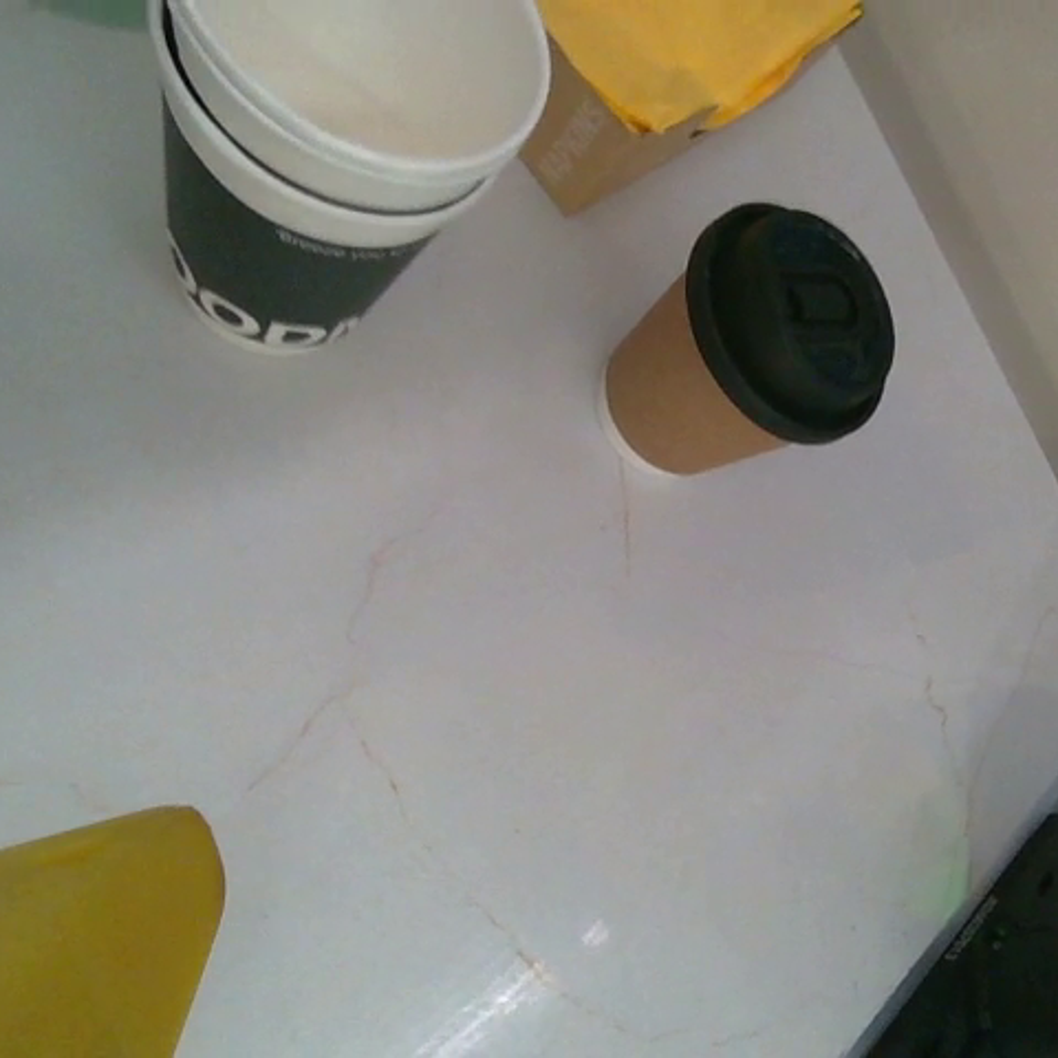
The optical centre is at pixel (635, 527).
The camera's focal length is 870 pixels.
Give me the signed offset of the brown cup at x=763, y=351 from the camera along each of the axes x right, y down, z forward, in mm. 41, -57, 280
Please state where the black lid is relative to the camera as three numbers (x, y, z) in mm, using axes x right, y down, z forward. 50, -71, 284
